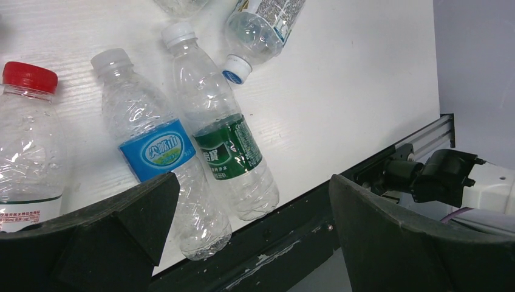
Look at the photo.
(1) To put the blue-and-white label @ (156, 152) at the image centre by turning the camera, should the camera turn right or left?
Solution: left
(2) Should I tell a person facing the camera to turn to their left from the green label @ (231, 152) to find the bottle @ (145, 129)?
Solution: no
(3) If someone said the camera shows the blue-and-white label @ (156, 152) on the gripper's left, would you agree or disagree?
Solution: agree
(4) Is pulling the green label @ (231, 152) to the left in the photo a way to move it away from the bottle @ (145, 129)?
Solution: no
